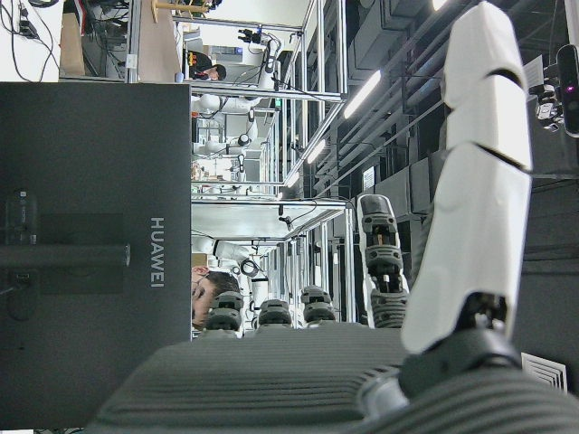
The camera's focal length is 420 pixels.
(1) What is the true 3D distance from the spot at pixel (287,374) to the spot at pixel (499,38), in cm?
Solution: about 8.5 cm
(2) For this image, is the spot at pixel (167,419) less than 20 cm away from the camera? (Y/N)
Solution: Y
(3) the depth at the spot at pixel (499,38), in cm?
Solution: about 9.2 cm
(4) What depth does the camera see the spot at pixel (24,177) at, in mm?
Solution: about 635 mm
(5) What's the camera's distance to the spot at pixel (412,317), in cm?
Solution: about 8.2 cm
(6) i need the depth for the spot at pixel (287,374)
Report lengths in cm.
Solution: about 8.1 cm
